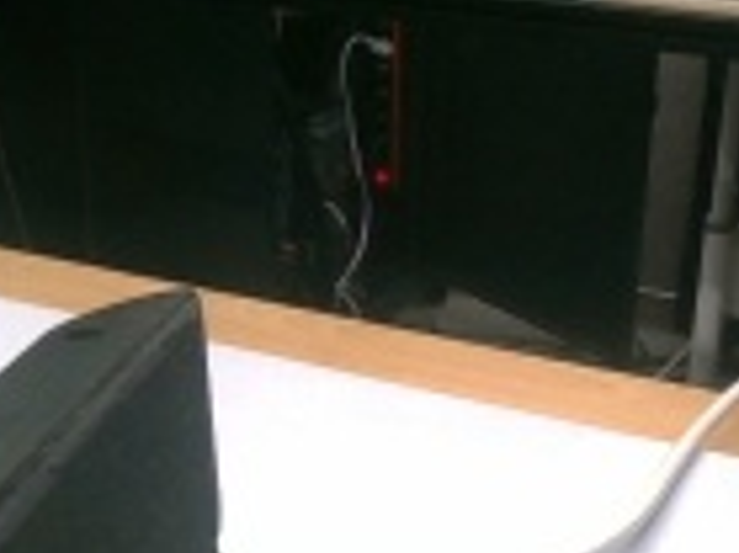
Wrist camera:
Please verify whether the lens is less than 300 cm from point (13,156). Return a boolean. true
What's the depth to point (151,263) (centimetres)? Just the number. 186.5
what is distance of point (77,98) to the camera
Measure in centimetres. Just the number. 179.5
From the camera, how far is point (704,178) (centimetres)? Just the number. 198.1
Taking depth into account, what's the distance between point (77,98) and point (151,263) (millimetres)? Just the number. 271
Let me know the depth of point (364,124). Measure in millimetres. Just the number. 2333
